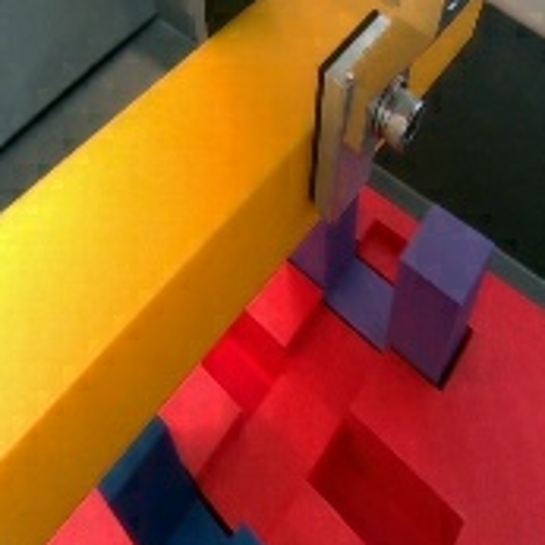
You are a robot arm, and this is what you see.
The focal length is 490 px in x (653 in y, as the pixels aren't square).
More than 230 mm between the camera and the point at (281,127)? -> no
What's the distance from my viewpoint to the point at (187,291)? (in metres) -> It's 0.105 m away.
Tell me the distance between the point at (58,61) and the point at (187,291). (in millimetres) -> I'd say 419 mm.
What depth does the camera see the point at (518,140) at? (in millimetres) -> I'd say 300 mm.
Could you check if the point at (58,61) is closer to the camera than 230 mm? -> no
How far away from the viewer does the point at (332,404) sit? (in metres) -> Looks like 0.261 m.
